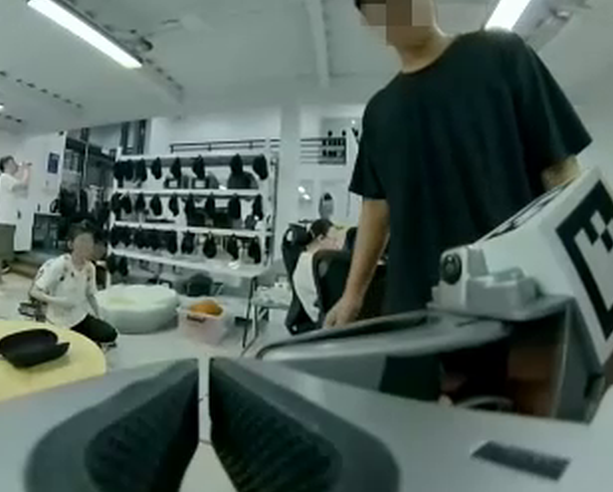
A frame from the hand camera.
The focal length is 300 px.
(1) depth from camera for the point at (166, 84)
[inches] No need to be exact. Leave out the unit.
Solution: 119
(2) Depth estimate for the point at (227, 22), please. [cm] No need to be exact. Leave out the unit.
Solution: 214
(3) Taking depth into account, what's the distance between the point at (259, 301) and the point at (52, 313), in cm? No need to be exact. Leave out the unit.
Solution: 163
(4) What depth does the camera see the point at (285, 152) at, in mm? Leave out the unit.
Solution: 3407
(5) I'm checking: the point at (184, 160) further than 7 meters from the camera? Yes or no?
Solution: No
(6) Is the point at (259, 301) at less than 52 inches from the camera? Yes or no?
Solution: No
